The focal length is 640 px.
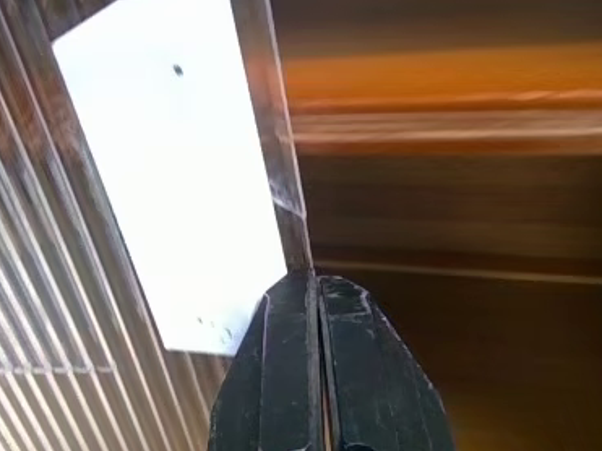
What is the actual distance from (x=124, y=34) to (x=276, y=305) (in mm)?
51

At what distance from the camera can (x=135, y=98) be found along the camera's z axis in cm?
10.8

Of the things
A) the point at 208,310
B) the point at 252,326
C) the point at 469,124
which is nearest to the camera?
the point at 252,326

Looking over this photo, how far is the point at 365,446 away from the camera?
72mm

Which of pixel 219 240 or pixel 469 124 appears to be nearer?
pixel 219 240

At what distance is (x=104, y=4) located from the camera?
0.339 feet

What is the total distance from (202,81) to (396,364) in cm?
5.3

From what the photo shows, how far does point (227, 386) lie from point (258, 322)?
0.016 metres

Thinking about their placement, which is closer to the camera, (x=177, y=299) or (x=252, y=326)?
(x=252, y=326)

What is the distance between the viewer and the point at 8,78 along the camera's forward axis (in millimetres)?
120

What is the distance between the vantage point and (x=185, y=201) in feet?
0.380

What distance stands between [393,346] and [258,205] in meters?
0.035

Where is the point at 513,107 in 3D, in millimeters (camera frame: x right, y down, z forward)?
(56, -31, 175)

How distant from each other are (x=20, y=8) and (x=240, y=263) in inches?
2.43

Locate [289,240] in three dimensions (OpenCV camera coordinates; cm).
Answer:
(-0.2, 0.3, 11.3)

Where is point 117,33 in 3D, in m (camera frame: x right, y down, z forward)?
(-0.031, -0.032, 0.104)

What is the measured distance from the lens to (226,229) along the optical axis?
0.375ft

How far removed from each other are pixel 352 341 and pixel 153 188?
0.051 m

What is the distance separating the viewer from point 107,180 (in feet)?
0.400

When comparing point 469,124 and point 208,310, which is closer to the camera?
point 208,310

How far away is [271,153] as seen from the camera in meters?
0.105

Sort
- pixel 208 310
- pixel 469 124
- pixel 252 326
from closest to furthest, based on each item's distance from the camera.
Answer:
1. pixel 252 326
2. pixel 208 310
3. pixel 469 124

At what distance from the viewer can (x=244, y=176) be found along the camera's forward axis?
0.108 meters
